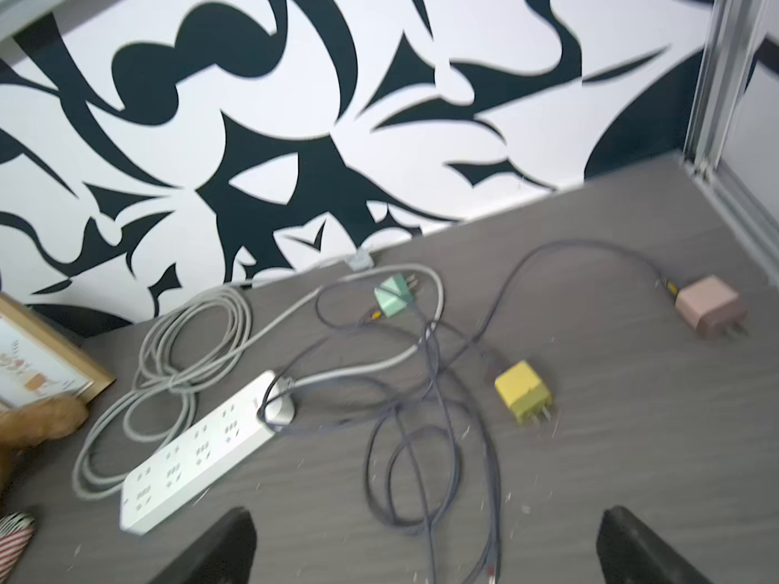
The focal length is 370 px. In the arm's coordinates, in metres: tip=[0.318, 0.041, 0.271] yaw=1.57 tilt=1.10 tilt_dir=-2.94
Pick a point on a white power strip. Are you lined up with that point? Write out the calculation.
White power strip: pixel (214, 445)
Where the gripper would land if lowered vertically: (561, 564)
Offset right in the image ~ -0.369 m
Offset up in the image ~ 0.113 m
Image right, in the arm's axes = (cos(yaw), sin(yaw)) = (cos(1.57), sin(1.57)) = (0.001, 1.000)
Image up, in the arm's axes = (-sin(yaw), cos(yaw)) = (-1.000, 0.001)
Move = offset right * image right + offset up * image up = -0.369 * (0.001, 1.000) + 0.113 * (-1.000, 0.001) = (-0.113, -0.369) m
Goal = tip + move = (0.318, 0.041) + (-0.113, -0.369) = (0.205, -0.328) m
Length of the move = sqrt((-0.113)**2 + (-0.369)**2) = 0.386 m
Lined up (within 0.02 m)? 0.386 >= 0.02, so no
